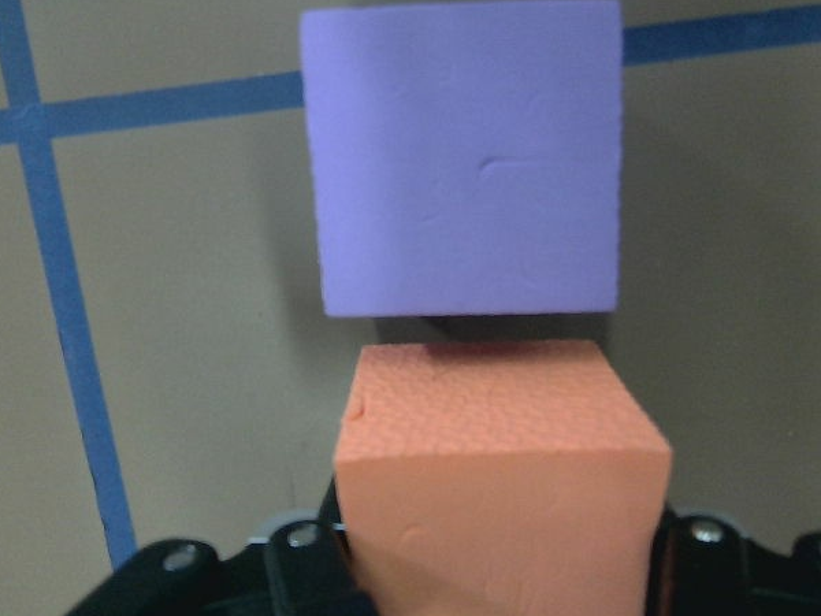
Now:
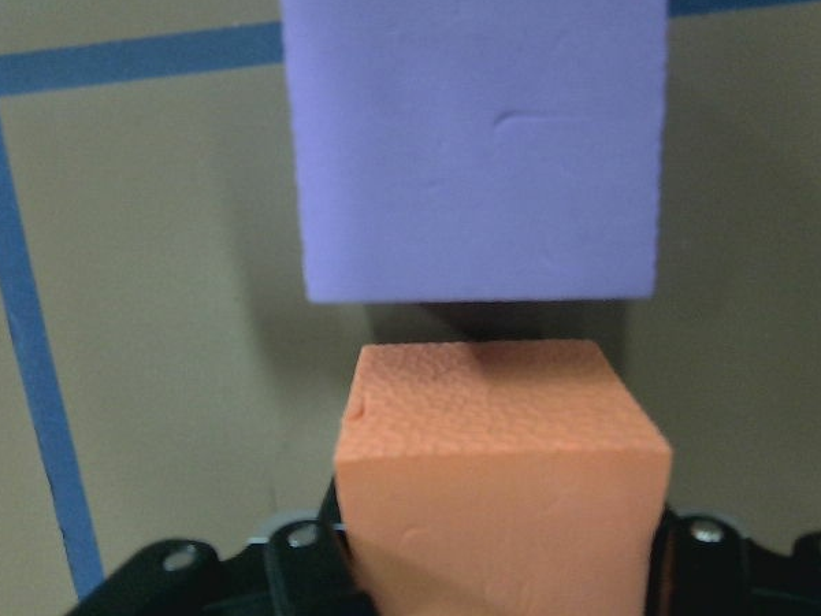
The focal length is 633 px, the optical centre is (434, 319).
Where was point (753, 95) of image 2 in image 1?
[714, 130]
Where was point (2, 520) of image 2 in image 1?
[49, 514]
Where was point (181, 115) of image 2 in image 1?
[214, 152]
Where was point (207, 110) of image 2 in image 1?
[236, 147]
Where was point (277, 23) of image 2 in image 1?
[298, 78]
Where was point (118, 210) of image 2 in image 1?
[158, 235]
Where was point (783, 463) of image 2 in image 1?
[751, 455]
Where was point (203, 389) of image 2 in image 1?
[232, 393]
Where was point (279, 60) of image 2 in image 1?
[301, 110]
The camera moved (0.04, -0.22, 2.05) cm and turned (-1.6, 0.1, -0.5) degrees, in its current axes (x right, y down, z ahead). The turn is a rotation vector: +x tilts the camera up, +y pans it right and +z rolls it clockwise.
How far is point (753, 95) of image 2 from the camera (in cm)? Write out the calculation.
Same point in image 1: (714, 130)
Lens distortion: small
Without the rotation = (714, 130) rotated by (1.6, -0.1, 0.5) degrees = (717, 113)
Parallax in x = 717 - 753 = -36 px
Pixels from centre = 717 - 434 = 283 px
Depth = (focal length * move right - pixels from centre * move ahead) / parallax = (633 * 0.04 - 283 * 2.05) / (-36) = (25.32 - 580.15) / (-36) = -554.83 / (-36) = 15.4 cm
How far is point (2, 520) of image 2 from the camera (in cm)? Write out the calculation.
Same point in image 1: (49, 514)
Lens distortion: small
Without the rotation = (49, 514) rotated by (1.6, -0.1, 0.5) degrees = (49, 492)
Parallax in x = 49 - 2 = 47 px
Pixels from centre = 49 - 434 = -385 px
Depth = (focal length * move right - pixels from centre * move ahead) / parallax = (633 * 0.04 - (-385) * 2.05) / 47 = (25.32 - (-789.25)) / 47 = 814.57 / 47 = 17.3 cm
